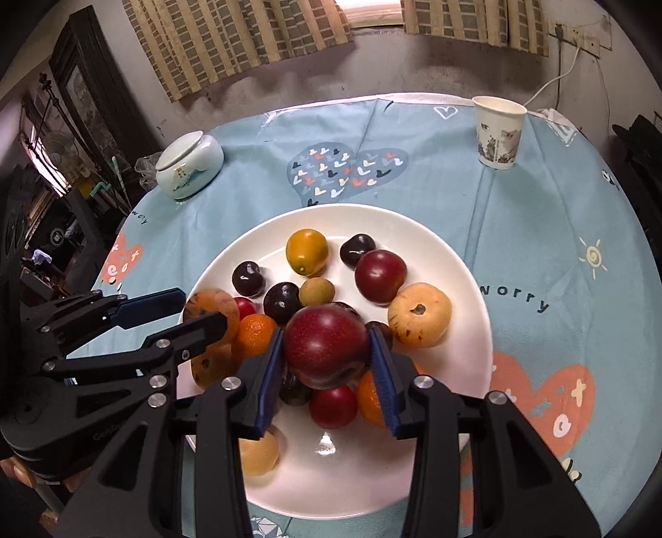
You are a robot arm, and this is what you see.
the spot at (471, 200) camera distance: 0.234m.
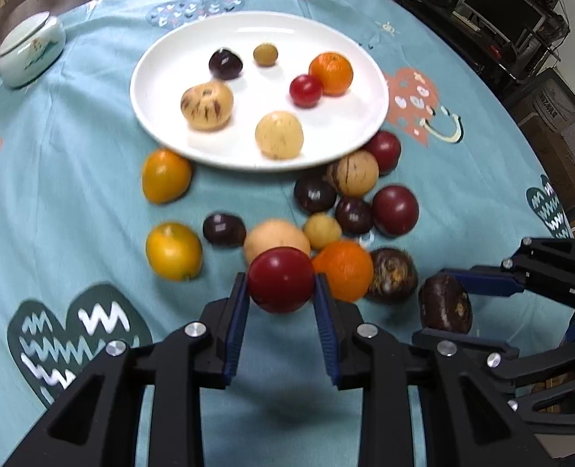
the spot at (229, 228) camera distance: 0.172m.
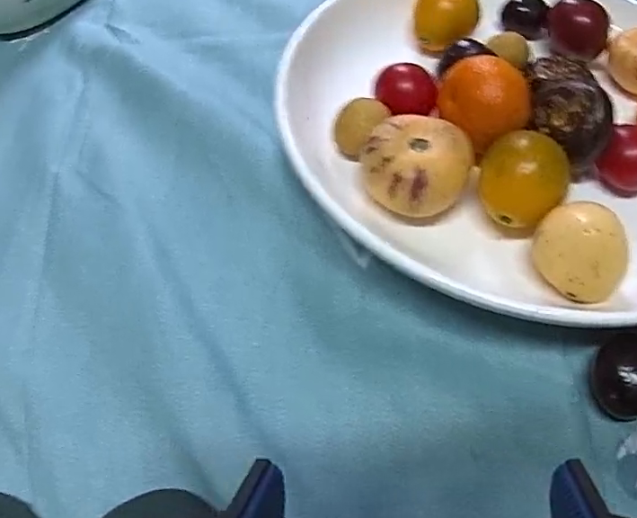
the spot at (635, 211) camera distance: 0.227m.
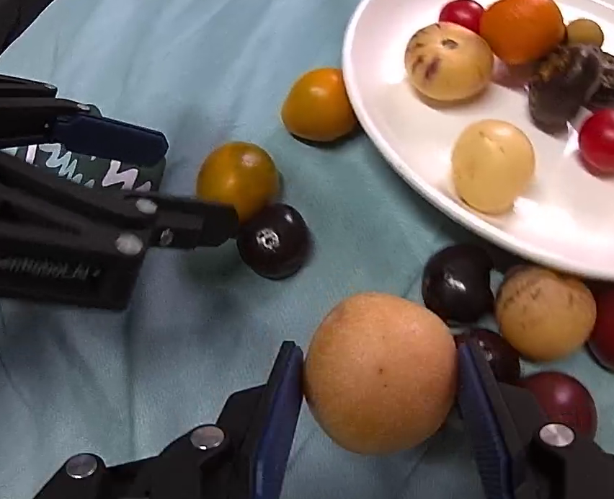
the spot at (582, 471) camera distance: 0.058m.
